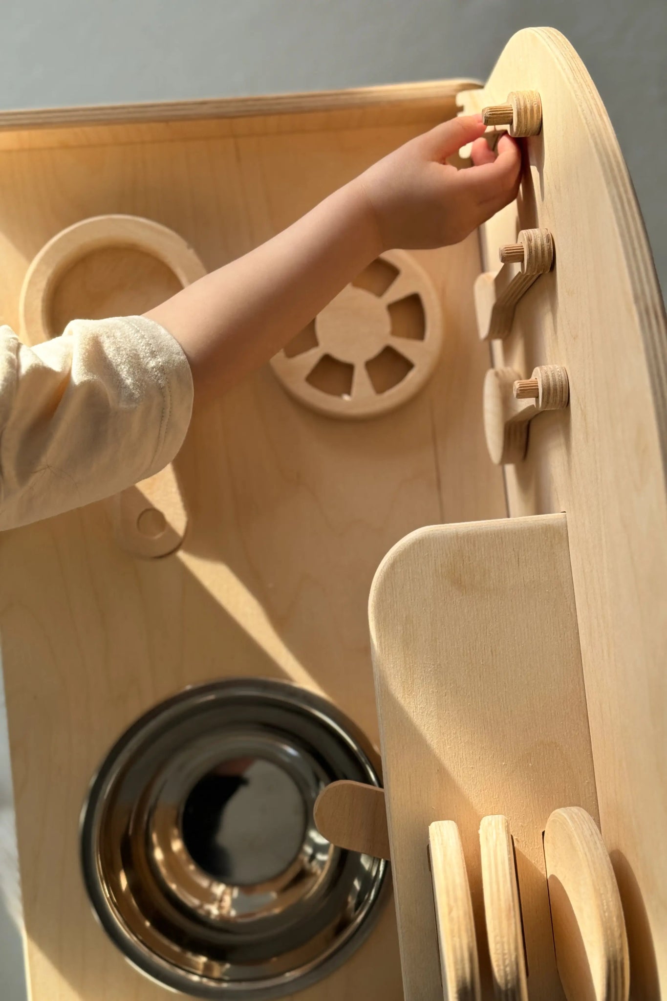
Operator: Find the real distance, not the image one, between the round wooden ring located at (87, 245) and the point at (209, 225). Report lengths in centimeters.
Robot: 9.6 cm.
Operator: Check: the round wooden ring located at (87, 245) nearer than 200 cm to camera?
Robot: Yes.
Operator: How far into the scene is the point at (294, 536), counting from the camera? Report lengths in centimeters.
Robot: 103.2 cm.
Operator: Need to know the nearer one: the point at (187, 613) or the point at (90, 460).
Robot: The point at (90, 460).
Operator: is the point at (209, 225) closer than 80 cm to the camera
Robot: No.
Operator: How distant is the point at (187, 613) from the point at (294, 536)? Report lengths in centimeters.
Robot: 9.8 cm.
